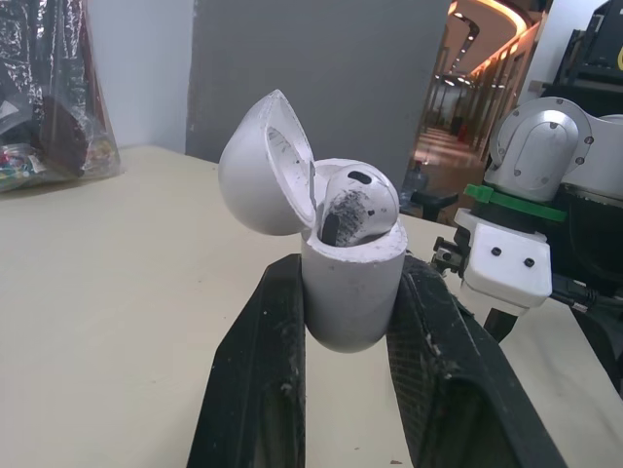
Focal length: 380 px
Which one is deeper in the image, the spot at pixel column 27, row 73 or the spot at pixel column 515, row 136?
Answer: The spot at pixel column 27, row 73.
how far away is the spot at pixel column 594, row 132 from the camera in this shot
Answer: 23.4 centimeters.
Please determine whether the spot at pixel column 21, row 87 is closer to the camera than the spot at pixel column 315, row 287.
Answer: No.
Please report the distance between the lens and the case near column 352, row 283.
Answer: 6.9 centimeters.
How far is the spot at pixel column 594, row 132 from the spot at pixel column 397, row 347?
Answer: 23.8 centimeters.
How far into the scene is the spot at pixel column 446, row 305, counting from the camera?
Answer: 6.8 centimeters.
